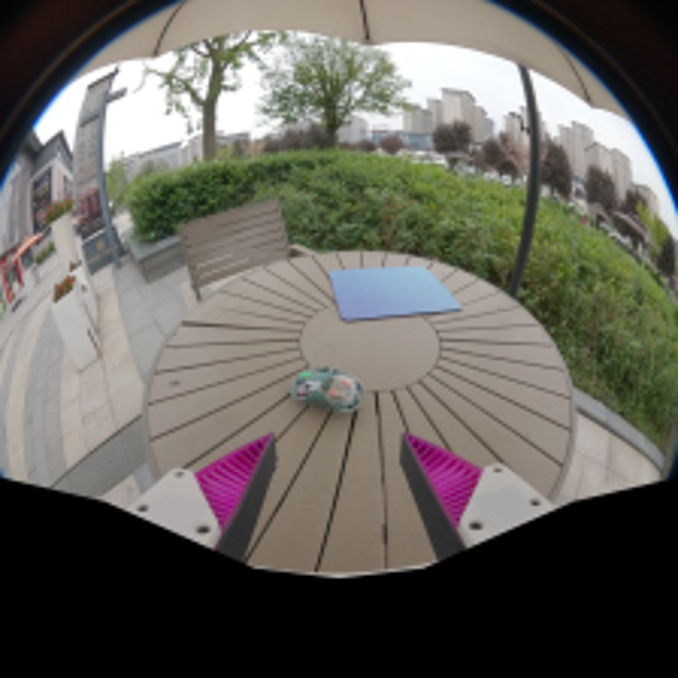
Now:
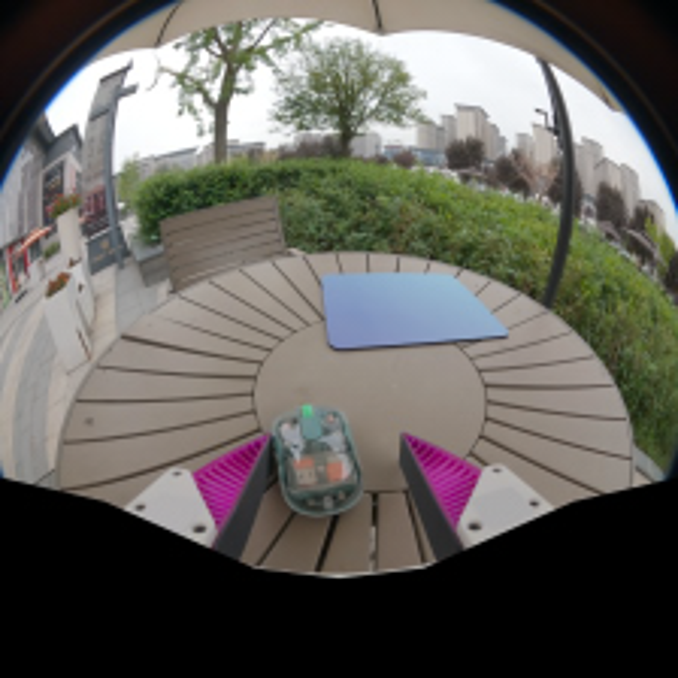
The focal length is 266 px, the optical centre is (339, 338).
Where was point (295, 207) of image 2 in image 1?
[288, 201]
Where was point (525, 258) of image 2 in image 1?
[502, 244]
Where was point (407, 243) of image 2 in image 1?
[394, 232]
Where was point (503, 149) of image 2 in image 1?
[491, 132]
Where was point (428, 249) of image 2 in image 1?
[413, 237]
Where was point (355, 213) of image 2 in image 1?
[345, 204]
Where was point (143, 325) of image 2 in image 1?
[198, 313]
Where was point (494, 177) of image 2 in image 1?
[482, 159]
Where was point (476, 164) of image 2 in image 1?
[464, 147]
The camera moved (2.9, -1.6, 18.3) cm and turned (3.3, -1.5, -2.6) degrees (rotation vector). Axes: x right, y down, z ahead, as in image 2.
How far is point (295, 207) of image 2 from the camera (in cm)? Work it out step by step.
Match in image 1: (288, 201)
Lens distortion: too large to triangulate
Estimated depth ≈ 223.4 cm
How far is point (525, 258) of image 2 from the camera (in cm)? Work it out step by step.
Match in image 1: (502, 244)
Lens distortion: too large to triangulate
Estimated depth ≈ 116.5 cm
